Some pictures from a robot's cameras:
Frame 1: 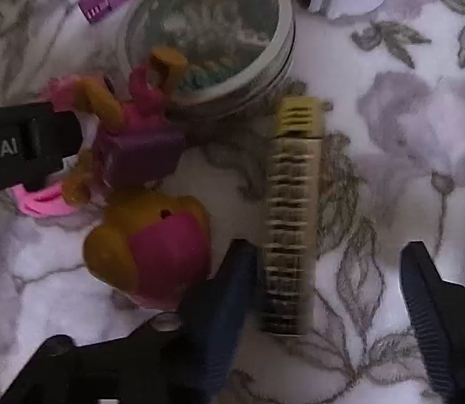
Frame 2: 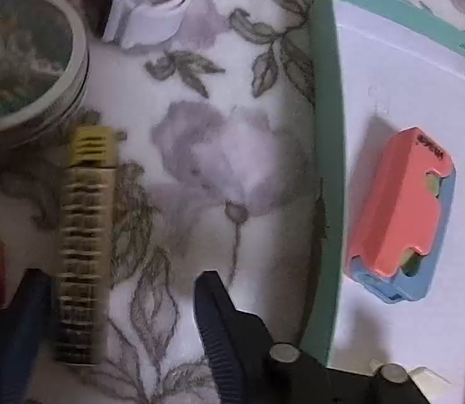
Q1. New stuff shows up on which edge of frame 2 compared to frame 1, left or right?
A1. right

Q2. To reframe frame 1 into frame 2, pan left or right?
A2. right

